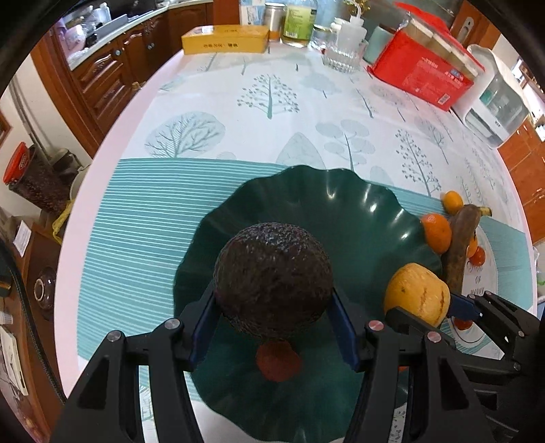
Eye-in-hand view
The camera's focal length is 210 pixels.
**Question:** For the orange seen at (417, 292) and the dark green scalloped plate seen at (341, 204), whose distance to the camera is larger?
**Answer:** the dark green scalloped plate

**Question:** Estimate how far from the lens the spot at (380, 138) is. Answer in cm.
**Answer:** It's 25.1cm away.

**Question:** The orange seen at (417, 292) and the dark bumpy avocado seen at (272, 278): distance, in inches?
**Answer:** Looks like 4.2in.

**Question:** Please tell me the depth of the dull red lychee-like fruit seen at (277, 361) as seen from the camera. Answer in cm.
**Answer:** 11.7cm, roughly.

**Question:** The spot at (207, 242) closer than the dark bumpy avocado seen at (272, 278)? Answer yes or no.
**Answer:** No

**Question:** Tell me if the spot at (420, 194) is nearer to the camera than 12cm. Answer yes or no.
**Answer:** No

